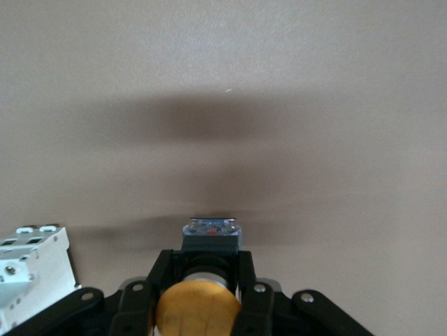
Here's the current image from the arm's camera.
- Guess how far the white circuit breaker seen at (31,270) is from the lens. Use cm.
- about 16.5cm
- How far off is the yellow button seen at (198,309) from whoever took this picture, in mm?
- about 113mm
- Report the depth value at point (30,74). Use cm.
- about 16.9cm
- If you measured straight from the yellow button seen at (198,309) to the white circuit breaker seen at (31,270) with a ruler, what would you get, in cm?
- about 12.0cm
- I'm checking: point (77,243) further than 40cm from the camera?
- nope
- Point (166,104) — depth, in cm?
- about 17.6cm
